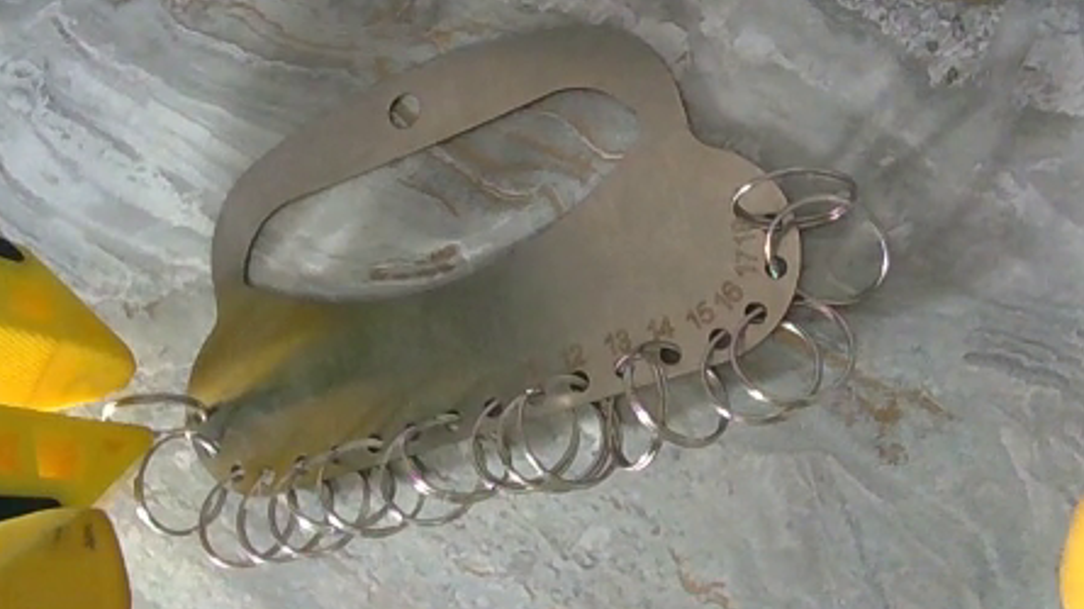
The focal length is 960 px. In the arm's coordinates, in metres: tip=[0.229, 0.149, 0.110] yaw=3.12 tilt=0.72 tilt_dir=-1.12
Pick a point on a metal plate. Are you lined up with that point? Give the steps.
Metal plate: pixel (656, 261)
Spot straight below the gripper: (777, 460)
Gap right in the picture ~ -0.023 m
Gap up in the picture ~ 0.039 m
Picture right, in the arm's axes = (cos(yaw), sin(yaw)) = (cos(3.12), sin(3.12)) = (-1.000, 0.022)
Picture up, in the arm's axes = (-sin(yaw), cos(yaw)) = (-0.022, -1.000)
Move = gap right * picture right + gap up * picture up = -0.023 * (-1.000, 0.022) + 0.039 * (-0.022, -1.000) = (0.022, -0.040) m
Goal = tip + move = (0.229, 0.149) + (0.022, -0.040) = (0.251, 0.109) m
Distance to move = sqrt(0.022**2 + (-0.040)**2) = 0.046 m
Lined up (within 0.02 m)? 0.046 >= 0.02, so no
